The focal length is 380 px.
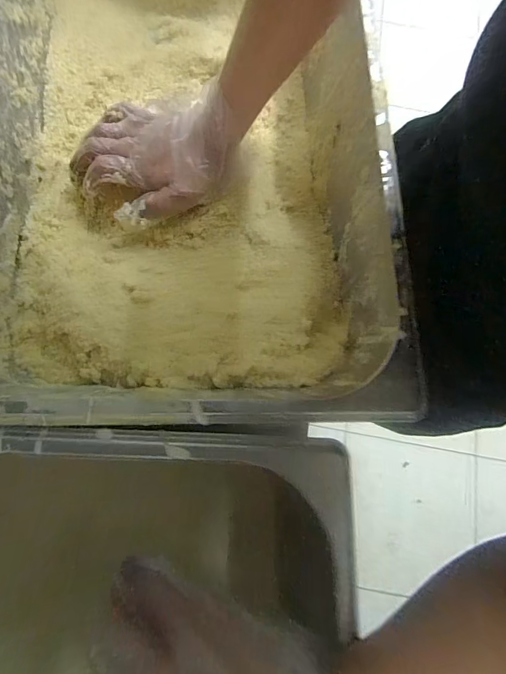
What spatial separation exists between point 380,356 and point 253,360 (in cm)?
9.1

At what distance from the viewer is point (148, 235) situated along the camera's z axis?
1.181 feet

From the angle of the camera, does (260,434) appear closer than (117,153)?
Yes

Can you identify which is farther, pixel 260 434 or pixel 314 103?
pixel 314 103

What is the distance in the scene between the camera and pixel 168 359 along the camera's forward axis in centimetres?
29.8

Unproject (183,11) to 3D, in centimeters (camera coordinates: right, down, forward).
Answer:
(-8.4, -39.4, 40.6)

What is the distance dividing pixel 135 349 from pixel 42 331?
0.087 m

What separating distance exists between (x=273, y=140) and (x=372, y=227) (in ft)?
0.567

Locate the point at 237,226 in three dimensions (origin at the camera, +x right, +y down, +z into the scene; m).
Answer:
(-0.017, -0.108, 0.354)

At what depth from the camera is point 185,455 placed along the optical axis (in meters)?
0.225

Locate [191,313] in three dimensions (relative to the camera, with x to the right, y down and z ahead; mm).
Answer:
(-53, -23, 319)

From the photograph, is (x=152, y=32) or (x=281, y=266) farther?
(x=152, y=32)

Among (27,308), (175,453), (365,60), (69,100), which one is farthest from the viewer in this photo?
(69,100)

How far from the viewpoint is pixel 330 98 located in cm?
33.5

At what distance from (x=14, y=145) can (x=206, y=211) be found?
18.4cm

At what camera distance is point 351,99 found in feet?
0.975

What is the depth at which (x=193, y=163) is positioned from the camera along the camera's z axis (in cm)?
32.2

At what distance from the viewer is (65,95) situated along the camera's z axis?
0.360 metres

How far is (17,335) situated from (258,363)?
204 mm

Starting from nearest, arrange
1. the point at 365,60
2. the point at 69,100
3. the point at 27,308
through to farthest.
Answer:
1. the point at 365,60
2. the point at 27,308
3. the point at 69,100

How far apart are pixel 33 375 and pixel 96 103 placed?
0.978ft

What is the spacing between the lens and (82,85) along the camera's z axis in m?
0.369

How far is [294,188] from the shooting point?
14.86 inches
